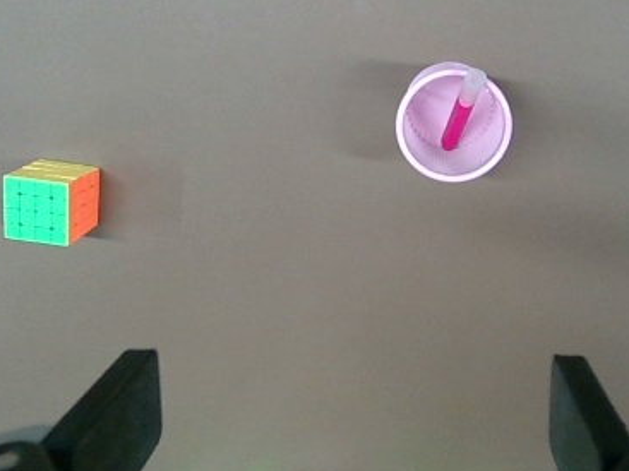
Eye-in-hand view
(1) If the end effector should aim straight at the pink cup, what in-plane move is needed in centimeters? Reply in plain English.
Solution: Lining up the fingers on the pink cup means moving them 3.3 centimetres to the right and 5.4 centimetres up.
(2) Which ways, and how much each, should the gripper shift so its fingertips land on the pink marker in centimeters? Reply in plain English.
Solution: The fingertips will meet the pink marker after a gripper-frame move of 7.0 centimetres to the right, 8.3 centimetres up and 37.0 centimetres forward.
(3) So how far away from us is the pink cup in this picture in centimeters? Reply in plain English.
Solution: The range from the camera to the pink cup is 59.9 centimetres.
